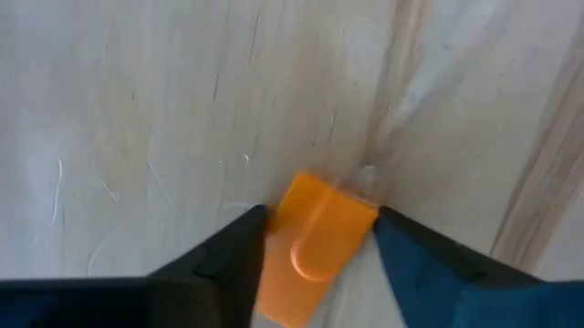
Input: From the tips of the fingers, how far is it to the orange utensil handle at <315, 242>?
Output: 0.011 m
